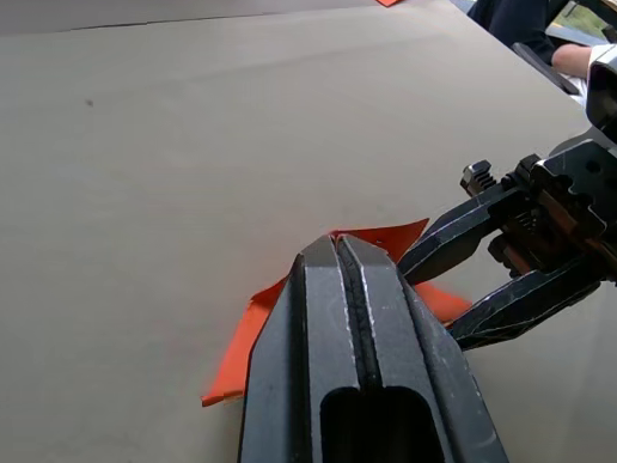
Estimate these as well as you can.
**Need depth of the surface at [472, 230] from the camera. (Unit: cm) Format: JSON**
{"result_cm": 19.0}

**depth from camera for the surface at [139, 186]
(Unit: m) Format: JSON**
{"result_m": 0.216}

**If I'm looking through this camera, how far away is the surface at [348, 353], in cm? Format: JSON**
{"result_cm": 6.3}

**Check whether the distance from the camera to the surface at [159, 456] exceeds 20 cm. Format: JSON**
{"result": false}

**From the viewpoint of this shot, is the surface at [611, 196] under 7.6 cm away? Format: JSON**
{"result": false}

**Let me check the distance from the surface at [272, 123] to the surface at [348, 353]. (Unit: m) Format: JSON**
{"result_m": 0.244}

